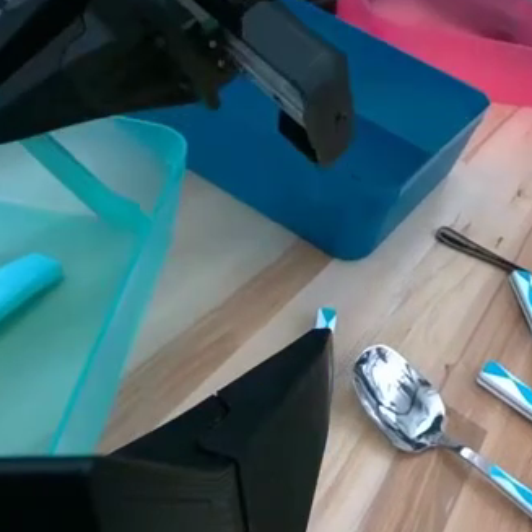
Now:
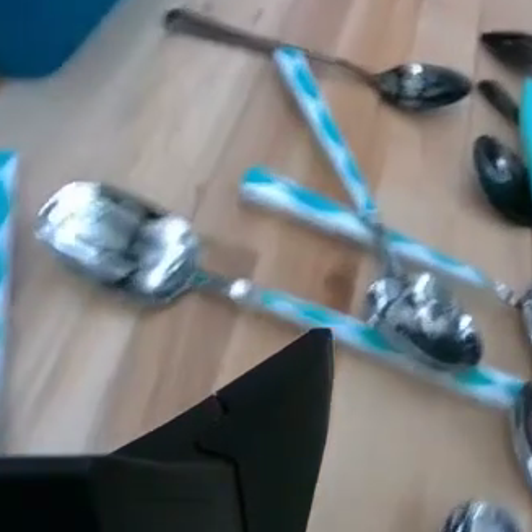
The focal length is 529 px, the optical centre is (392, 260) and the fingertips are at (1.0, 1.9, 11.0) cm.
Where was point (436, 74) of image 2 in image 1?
out of view
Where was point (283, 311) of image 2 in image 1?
[501, 486]
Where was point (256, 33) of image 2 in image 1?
[497, 254]
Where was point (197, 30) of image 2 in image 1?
[456, 245]
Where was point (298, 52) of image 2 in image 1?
[529, 275]
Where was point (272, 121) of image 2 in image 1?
[505, 326]
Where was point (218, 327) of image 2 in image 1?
[449, 485]
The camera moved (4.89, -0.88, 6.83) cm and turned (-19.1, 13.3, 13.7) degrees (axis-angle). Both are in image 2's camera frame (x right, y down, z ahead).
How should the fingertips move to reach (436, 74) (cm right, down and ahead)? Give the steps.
Same point in image 1: out of view, so can't triangulate
Depth by eye ≈ 30.7 cm
Right of the camera = (x - centre x) · depth / focal length = (436 - 392) · 30.7 / 529 = 2.6 cm
Down from the camera = (y - centre y) · depth / focal length = (74 - 260) · 30.7 / 529 = -10.8 cm
Offset = (right, down, depth) - fingertips = (2.6, -10.8, 30.7) - (1.0, 1.9, 11.0) = (1.6, -12.7, 19.7) cm
Between the fingers? no
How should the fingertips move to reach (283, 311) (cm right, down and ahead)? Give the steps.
Same point in image 1: (501, 486)
Lens distortion: small
With the camera's turn undone = (501, 486) rotated by (19.1, -13.3, -13.7) degrees = (399, 280)
Disparity in x = 399 - 283 = 116 px
Pixels from centre = 399 - 392 = 7 px
Depth = (focal length · move right - pixels from centre · move ahead) / disparity = (529 · 4.89 - 7 · 6.83) / 116 = (2586.81 - 47.81) / 116 = 2539 / 116 = 21.9 cm
Right of the camera = (x - centre x) · depth / focal length = (283 - 392) · 21.9 / 529 = -4.5 cm
Down from the camera = (y - centre y) · depth / focal length = (311 - 260) · 21.9 / 529 = 2.1 cm
Offset = (right, down, depth) - fingertips = (-4.5, 2.1, 21.9) - (1.0, 1.9, 11.0) = (-5.5, 0.2, 10.9) cm
Between the fingers? no
